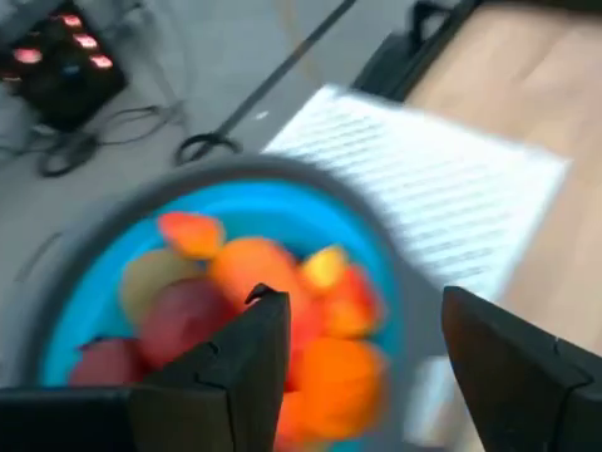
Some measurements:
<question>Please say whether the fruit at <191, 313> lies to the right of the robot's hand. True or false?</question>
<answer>false</answer>
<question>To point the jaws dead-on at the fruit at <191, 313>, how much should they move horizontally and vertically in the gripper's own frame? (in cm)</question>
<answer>left: 7.2 cm, down: 4.4 cm</answer>
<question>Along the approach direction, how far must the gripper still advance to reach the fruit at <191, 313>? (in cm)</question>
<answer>roughly 6.5 cm</answer>
